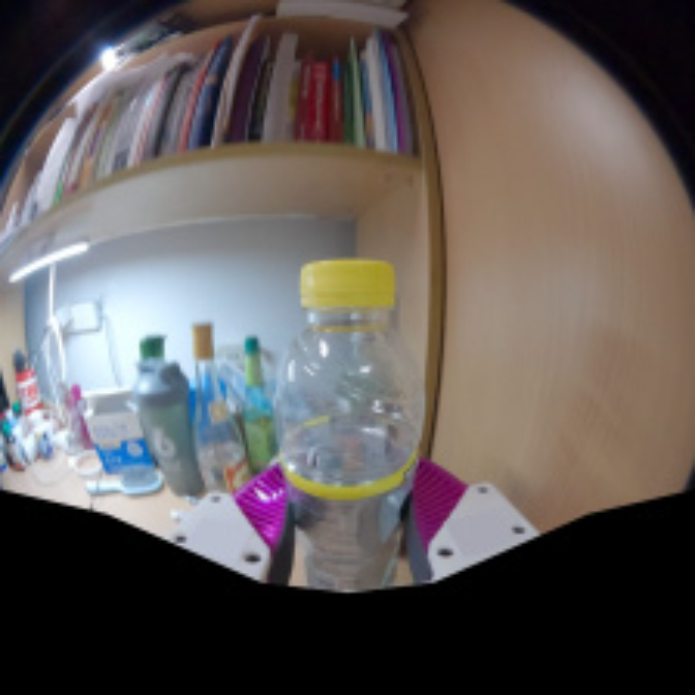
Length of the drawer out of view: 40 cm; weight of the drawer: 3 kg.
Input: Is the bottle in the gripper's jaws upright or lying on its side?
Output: Upright
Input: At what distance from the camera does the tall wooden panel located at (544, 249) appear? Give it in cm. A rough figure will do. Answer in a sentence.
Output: From where the picture was taken, the tall wooden panel located at (544, 249) is about 15 centimeters away.
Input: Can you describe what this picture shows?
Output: A gripper with purple ribbed fingers holds a clear plastic bottle with a yellow cap at a desk, with other bottles behind it and a shelf full of books above.
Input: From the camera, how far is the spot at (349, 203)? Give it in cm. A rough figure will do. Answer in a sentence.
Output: The spot at (349, 203) appears at a camera distance of 41 centimeters.
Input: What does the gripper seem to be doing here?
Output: It seems to be grasping a clear plastic bottle.
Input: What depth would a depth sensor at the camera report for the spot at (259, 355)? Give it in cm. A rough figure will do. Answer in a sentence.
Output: Relative to the camera, the spot at (259, 355) sits at a depth of 39 centimeters.
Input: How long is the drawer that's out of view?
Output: 40 cm
